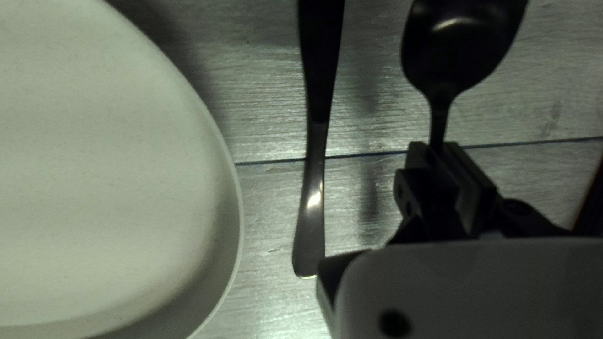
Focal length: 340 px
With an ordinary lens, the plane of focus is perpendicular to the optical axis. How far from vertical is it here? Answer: 61 deg
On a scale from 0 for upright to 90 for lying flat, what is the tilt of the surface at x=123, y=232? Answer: 89 deg
